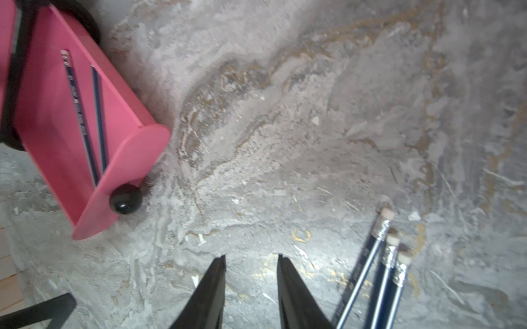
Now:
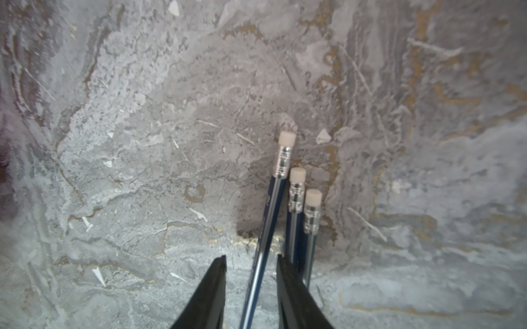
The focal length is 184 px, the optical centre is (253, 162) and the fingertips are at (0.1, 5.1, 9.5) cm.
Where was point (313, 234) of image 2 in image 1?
[400, 286]
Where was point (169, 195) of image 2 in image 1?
[279, 232]
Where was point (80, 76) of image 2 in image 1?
[233, 143]
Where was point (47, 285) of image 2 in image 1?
[145, 281]
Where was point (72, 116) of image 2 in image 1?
[218, 166]
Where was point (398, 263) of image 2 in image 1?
[473, 325]
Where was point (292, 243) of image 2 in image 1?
[381, 290]
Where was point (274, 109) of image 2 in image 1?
[378, 191]
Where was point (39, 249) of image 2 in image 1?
[150, 251]
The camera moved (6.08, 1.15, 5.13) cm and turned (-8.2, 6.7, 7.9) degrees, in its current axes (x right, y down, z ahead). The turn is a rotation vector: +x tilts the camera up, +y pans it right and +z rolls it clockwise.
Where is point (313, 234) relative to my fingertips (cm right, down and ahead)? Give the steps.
Same point in image 1: (400, 286)
Lens distortion: small
Without the rotation = (400, 286) rotated by (8.2, -6.7, -7.9) degrees = (371, 227)
Parallax in x = 371 - 313 = 58 px
Pixels from centre = 371 - 253 = 118 px
Depth = (focal length × move right - pixels from centre × move ahead) / parallax = (184 × 6.08 - 118 × 5.13) / 58 = (1118.72 - 605.34) / 58 = 513.38 / 58 = 8.9 cm
Right of the camera ≈ 2.9 cm
Down from the camera ≈ 3.2 cm
Offset = (right, down, depth) - fingertips = (2.9, 3.2, 8.9) - (0.1, 5.1, 9.5) = (2.8, -1.9, -0.6) cm
If I closed now, would that point be between the fingertips? no
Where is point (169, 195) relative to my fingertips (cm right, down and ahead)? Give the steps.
Same point in image 1: (279, 232)
Lens distortion: small
Without the rotation = (279, 232) rotated by (8.2, -6.7, -7.9) degrees = (264, 200)
Parallax in x = 264 - 169 = 95 px
Pixels from centre = 264 - 253 = 11 px
Depth = (focal length × move right - pixels from centre × move ahead) / parallax = (184 × 6.08 - 11 × 5.13) / 95 = (1118.72 - 56.43) / 95 = 1062.29 / 95 = 11.2 cm
Right of the camera = (x - centre x) × depth / focal length = (169 - 253) × 11.2 / 184 = -5.1 cm
Down from the camera = (y - centre y) × depth / focal length = (195 - 162) × 11.2 / 184 = 2.0 cm
Offset = (right, down, depth) - fingertips = (-5.1, 2.0, 11.2) - (0.1, 5.1, 9.5) = (-5.2, -3.1, 1.7) cm
If I closed now, would that point be between the fingertips? no
